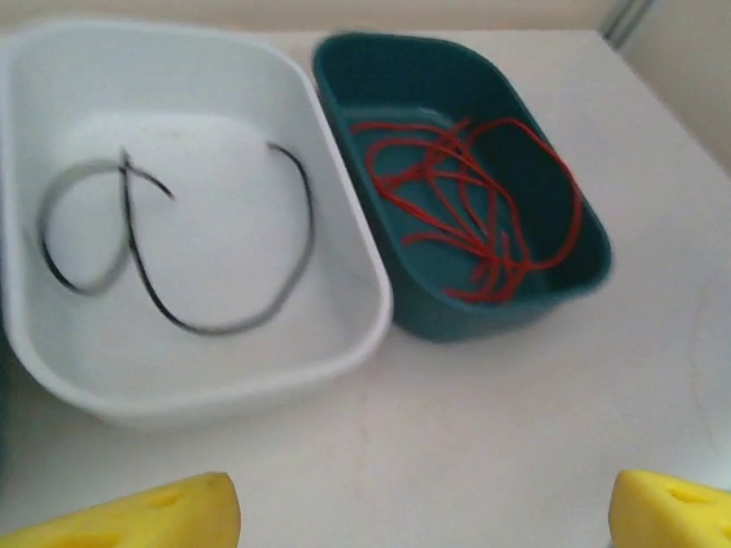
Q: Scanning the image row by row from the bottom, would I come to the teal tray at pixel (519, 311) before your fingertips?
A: no
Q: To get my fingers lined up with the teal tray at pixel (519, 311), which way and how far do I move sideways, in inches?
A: 2.2 to the right
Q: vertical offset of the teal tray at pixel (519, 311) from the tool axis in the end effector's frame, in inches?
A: 2.3 down
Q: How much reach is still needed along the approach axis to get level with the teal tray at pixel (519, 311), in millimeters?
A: 197
